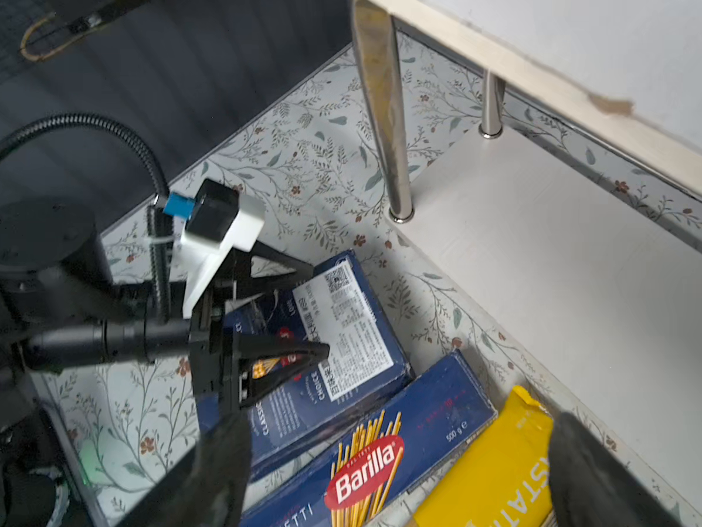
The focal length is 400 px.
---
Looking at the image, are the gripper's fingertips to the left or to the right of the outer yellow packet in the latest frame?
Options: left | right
left
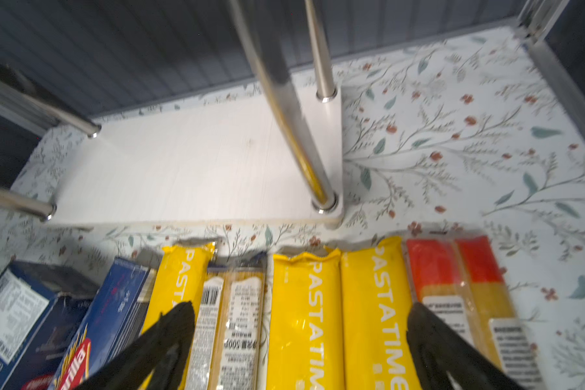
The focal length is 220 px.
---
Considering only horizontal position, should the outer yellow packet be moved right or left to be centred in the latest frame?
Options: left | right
right
